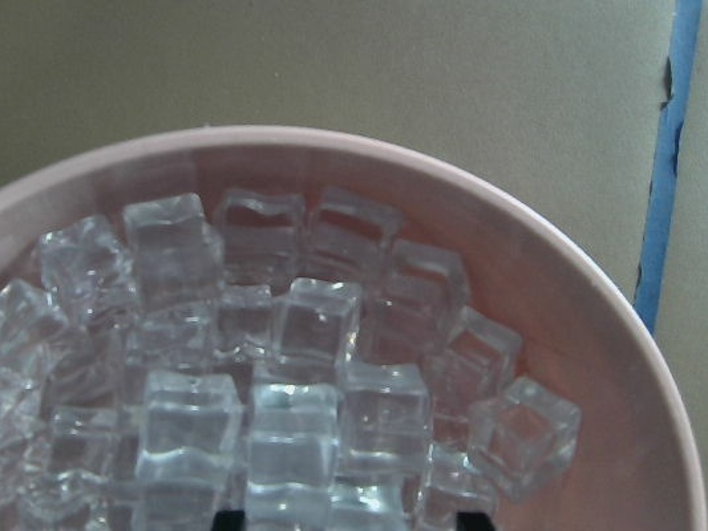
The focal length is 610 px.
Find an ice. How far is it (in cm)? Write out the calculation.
Location: (522, 441)
Edge pixels: (476, 466), (570, 402)
Apparent size = √((570 - 476)² + (466 - 402)²) = 114 px
Physical size ≈ 3.1 cm
Depth = focal length × physical size / apparent size = 610 × 3.1 / 114 = 16.6 cm
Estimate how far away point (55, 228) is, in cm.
15.3
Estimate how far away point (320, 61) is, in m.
0.214
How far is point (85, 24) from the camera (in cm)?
20.5
